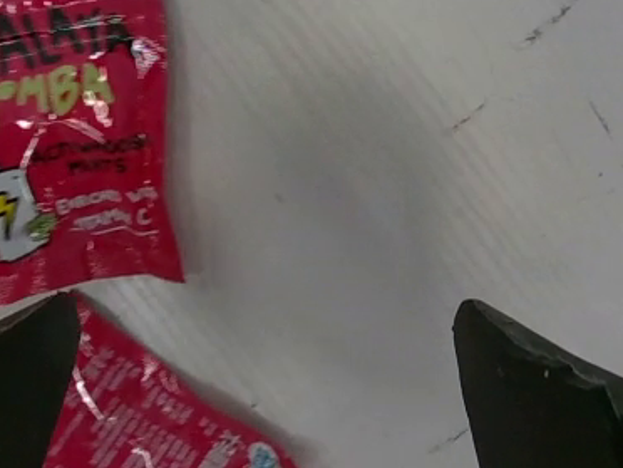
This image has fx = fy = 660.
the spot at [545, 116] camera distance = 7.8 in
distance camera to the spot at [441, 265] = 8.1 in
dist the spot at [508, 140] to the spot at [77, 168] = 5.1 in
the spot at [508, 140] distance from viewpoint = 7.8 in
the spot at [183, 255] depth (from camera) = 8.2 in
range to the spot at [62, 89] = 7.3 in
